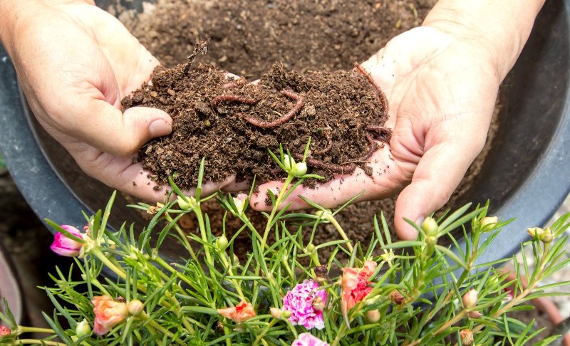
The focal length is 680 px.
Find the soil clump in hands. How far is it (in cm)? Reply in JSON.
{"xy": [261, 122], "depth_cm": 44.7}
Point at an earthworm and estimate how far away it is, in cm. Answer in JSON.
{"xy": [281, 118], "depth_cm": 44.5}
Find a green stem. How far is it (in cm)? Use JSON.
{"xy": [275, 209], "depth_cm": 36.3}
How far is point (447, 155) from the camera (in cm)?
41.8
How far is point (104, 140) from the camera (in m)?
0.434
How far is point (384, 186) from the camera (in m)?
0.471
